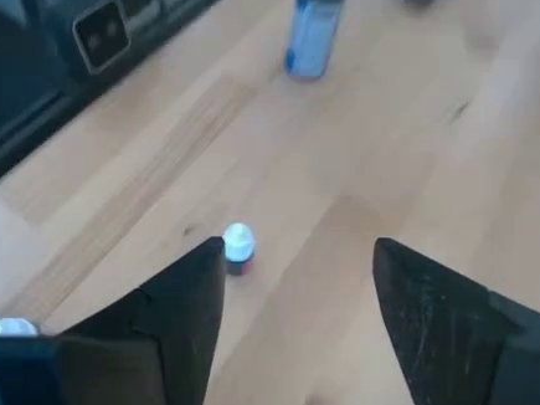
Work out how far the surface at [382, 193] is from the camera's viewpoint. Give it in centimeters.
27 centimeters
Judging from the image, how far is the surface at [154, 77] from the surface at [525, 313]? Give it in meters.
0.29 meters
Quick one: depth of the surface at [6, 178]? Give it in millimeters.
251 millimeters
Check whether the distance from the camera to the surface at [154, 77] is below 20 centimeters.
no
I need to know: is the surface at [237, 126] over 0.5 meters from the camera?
no
